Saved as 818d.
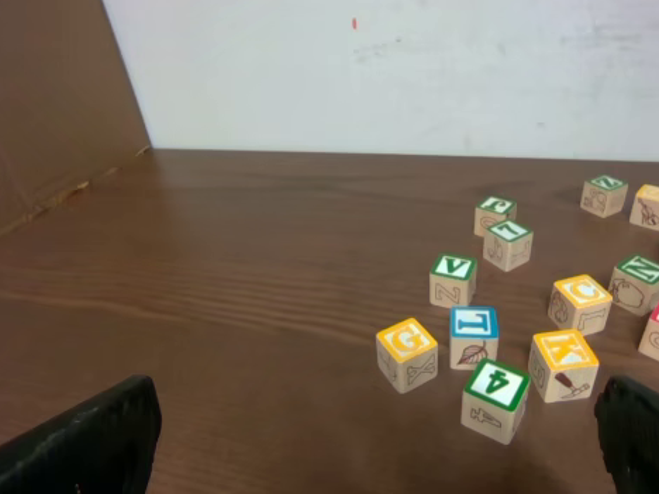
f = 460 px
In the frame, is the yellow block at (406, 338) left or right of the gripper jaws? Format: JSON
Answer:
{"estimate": "right"}
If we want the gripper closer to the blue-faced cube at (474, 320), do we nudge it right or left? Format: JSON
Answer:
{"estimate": "right"}
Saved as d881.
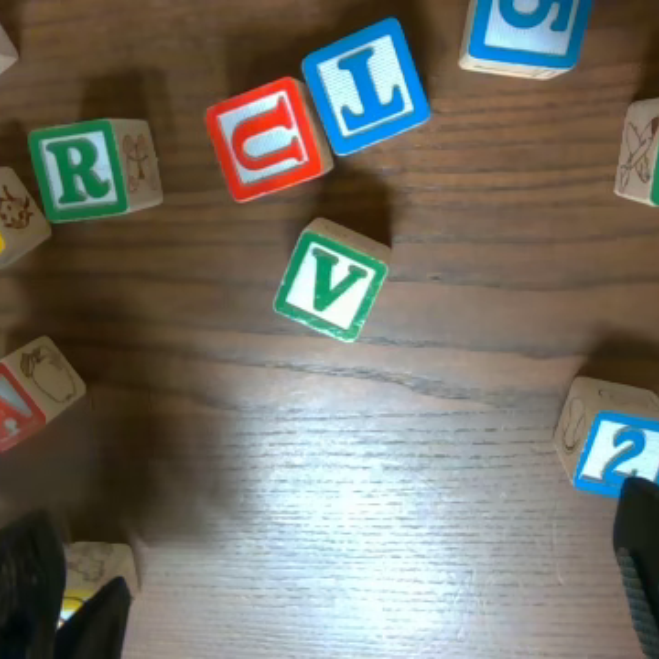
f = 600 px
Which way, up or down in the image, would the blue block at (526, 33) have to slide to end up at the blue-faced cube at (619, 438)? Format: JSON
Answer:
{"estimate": "down"}
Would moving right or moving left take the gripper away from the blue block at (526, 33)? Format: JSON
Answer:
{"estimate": "left"}
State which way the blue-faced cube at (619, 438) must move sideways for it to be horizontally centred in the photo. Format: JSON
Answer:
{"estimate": "left"}
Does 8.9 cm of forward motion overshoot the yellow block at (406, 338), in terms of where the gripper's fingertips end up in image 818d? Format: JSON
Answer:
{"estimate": false}
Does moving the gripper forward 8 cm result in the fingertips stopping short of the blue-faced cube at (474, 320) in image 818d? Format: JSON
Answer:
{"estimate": true}
